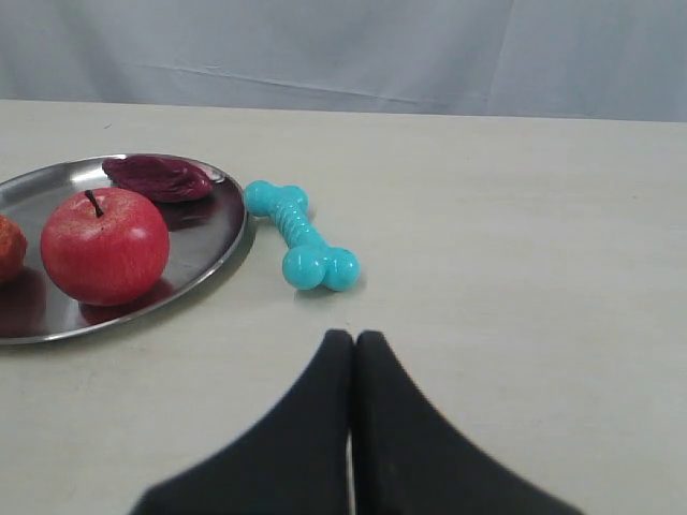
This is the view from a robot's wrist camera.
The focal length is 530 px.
Q1. Can you measure the point at <472, 216> to the point at <325, 329>?
(a) 19.3 centimetres (b) 27.4 centimetres
A1. a

Q2. Could you estimate how far the point at <325, 329> is from the camera?
(a) 7.8 centimetres (b) 36.6 centimetres (c) 16.9 centimetres
A2. b

Q3. Camera-wise, the point at <452, 380> or the point at <544, 307>, which is closer?
(a) the point at <544, 307> (b) the point at <452, 380>
A3. b

Q4. Give the depth of the point at <130, 320> relative to the camera.
(a) 37.6 centimetres (b) 80.4 centimetres
A4. a

Q5. How far is it from the point at <132, 101> over to the point at <452, 380>?
(a) 138.7 centimetres (b) 98.9 centimetres
A5. b

Q6. How far is the point at <62, 114> from where the picture was taken?
(a) 23.4 centimetres (b) 33.6 centimetres (c) 48.3 centimetres (d) 69.3 centimetres
A6. d

Q7. I'd like to know the distance between the point at <62, 114> and the point at <544, 307>.
(a) 63.2 centimetres (b) 102.3 centimetres
A7. a

Q8. Is the point at <472, 216> at less than 20 centimetres from the camera?
(a) No (b) Yes
A8. a

